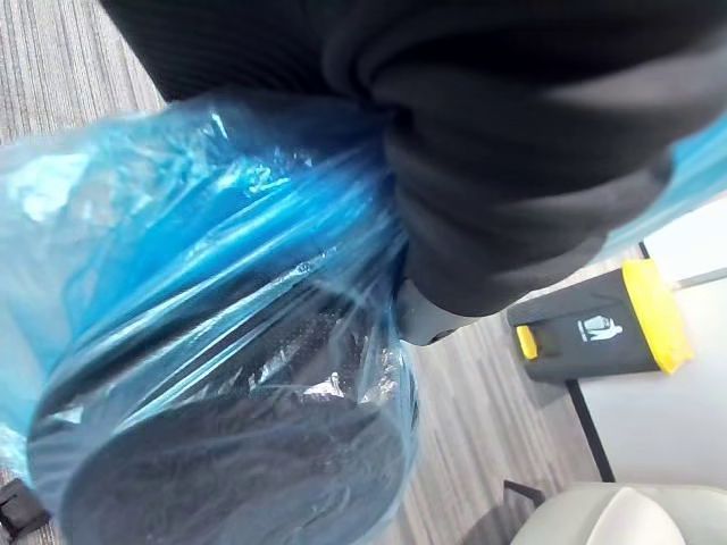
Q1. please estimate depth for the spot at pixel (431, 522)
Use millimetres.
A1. Its depth is about 813 millimetres.

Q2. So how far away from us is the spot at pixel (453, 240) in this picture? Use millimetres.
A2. The depth is 72 millimetres.

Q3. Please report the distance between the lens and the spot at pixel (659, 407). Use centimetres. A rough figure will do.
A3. Around 129 centimetres.

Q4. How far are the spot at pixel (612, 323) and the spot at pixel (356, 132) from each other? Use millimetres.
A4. approx 1284 millimetres

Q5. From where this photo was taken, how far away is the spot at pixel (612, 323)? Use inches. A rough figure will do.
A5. Approximately 43 inches.

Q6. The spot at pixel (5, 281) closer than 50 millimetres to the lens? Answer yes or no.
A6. No.

